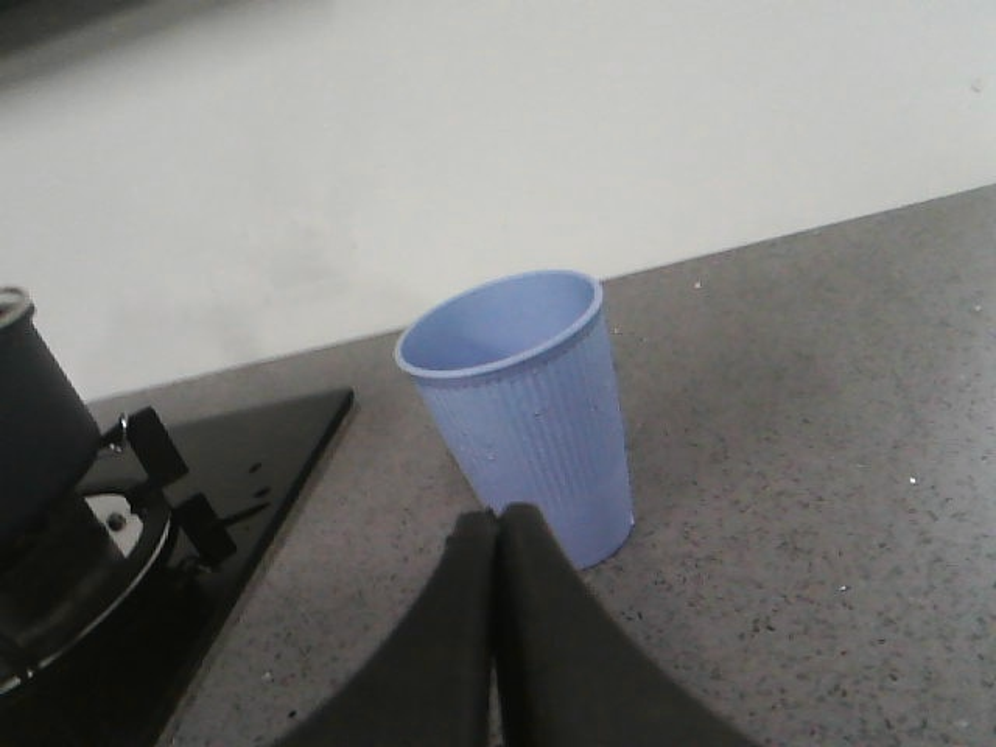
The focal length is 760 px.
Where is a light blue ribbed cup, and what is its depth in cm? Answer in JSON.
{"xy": [506, 361], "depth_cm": 25.1}
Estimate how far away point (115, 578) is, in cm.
39.2
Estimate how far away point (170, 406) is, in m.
0.617
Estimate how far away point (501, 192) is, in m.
0.555
